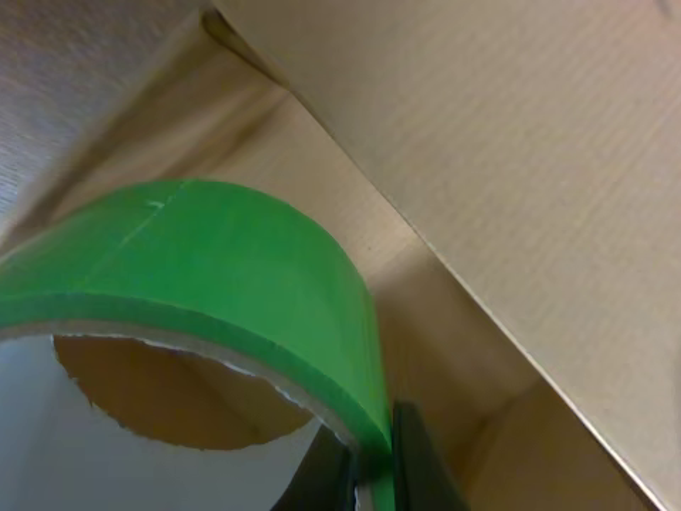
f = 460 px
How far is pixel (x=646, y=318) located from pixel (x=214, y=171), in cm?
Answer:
About 17.7 cm
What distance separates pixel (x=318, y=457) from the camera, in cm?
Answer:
About 6.9 cm
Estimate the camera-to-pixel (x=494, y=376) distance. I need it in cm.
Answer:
About 22.5 cm
